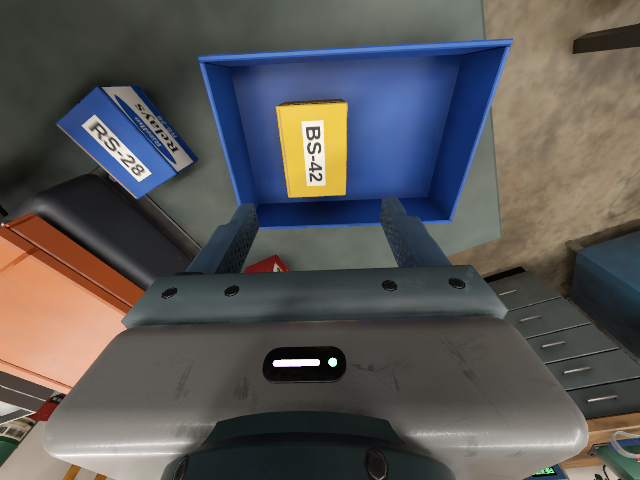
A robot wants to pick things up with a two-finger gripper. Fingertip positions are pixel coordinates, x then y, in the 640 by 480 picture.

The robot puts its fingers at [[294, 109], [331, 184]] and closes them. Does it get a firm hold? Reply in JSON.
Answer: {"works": false, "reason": "too_narrow"}

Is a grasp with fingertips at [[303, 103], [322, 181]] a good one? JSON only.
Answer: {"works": false, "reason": "too_narrow"}

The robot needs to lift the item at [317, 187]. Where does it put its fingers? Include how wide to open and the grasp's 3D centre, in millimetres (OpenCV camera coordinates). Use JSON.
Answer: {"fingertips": [[275, 150], [353, 145]], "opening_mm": 87, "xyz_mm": [-6, -101, 249]}

